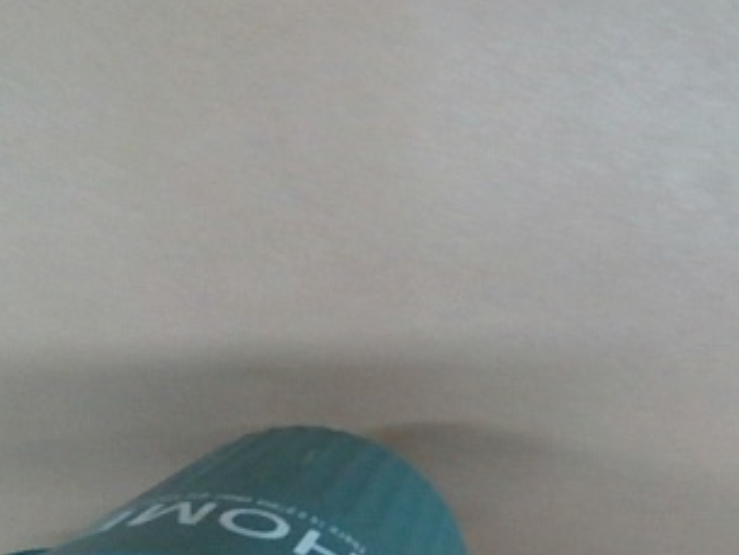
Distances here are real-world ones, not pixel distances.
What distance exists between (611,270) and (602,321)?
0.042 feet

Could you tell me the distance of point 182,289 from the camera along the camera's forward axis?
0.244 meters

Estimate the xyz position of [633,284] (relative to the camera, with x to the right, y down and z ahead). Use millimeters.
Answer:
(65, 2, 226)

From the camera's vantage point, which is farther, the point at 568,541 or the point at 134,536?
the point at 568,541

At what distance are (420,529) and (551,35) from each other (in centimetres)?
12.2

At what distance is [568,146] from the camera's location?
227 millimetres

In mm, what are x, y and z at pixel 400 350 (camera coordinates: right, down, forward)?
(8, 18, 236)

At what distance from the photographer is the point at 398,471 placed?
205 mm

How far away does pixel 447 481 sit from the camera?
23.5cm

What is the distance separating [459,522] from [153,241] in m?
0.104

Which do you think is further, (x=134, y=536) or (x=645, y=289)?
(x=645, y=289)

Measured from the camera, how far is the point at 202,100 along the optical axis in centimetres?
24.1

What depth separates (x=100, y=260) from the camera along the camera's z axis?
24.7 centimetres

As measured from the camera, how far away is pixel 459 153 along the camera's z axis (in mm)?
232

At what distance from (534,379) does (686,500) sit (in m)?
0.050

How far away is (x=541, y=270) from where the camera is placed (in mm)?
230

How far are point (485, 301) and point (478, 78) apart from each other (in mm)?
54

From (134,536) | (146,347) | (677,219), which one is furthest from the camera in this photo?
(146,347)

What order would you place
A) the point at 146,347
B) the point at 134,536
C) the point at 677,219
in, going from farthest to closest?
the point at 146,347 → the point at 677,219 → the point at 134,536

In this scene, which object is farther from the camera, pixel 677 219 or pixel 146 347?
pixel 146 347

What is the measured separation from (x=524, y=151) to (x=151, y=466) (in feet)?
0.406

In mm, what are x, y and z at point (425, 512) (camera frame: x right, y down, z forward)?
(12, 49, 194)

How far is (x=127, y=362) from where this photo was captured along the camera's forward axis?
247mm
